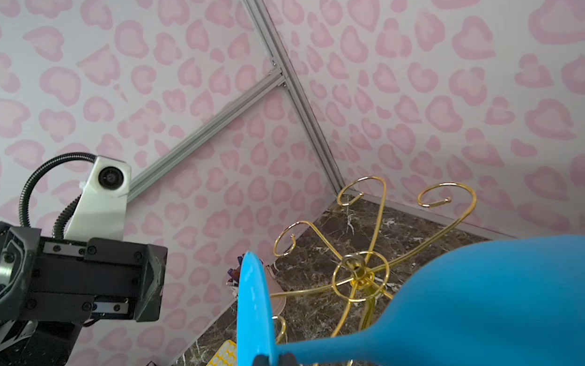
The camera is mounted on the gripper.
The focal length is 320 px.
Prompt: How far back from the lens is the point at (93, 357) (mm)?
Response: 733mm

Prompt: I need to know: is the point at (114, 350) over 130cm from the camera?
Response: no

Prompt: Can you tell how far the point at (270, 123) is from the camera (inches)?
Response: 35.1in

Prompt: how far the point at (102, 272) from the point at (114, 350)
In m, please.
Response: 0.644m

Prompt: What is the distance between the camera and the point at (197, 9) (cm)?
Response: 73.8cm

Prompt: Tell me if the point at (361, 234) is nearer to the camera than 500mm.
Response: no

